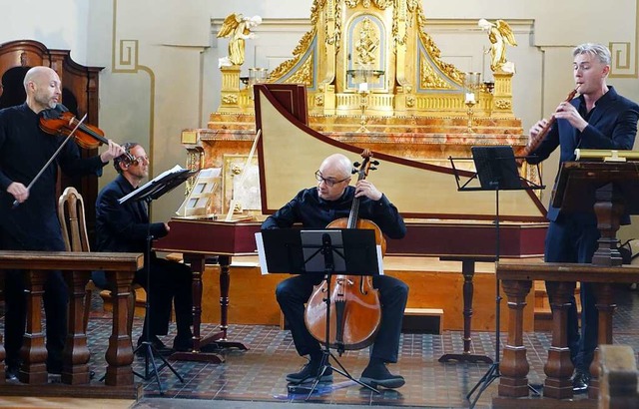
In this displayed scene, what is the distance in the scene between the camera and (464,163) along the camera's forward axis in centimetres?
814

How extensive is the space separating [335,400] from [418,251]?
1249mm

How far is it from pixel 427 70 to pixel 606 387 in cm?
663

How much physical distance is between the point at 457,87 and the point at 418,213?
317 centimetres

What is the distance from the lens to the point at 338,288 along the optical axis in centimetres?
457

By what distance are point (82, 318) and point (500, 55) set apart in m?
5.06

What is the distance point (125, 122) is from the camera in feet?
32.1

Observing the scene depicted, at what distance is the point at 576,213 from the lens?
177 inches

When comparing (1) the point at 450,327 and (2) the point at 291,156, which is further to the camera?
(1) the point at 450,327

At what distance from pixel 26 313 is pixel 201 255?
106 centimetres

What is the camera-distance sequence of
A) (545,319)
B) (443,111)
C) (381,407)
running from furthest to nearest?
(443,111) > (545,319) > (381,407)

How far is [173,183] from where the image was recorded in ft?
15.8

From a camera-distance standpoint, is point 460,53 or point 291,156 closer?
point 291,156

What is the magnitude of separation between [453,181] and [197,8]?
16.6 feet

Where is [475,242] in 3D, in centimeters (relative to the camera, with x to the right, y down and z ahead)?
(88, 22, 541)

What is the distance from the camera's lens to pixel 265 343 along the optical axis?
19.7 ft

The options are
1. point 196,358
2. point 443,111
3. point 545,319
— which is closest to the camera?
point 196,358

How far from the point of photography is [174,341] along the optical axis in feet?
18.5

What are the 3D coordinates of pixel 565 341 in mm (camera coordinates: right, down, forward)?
(1087, 606, 4246)

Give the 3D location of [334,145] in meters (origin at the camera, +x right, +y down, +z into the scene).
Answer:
(0.09, -0.34, 5.50)

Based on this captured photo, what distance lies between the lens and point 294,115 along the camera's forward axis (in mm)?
5535

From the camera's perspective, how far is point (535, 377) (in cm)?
507

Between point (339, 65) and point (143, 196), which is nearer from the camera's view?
point (143, 196)
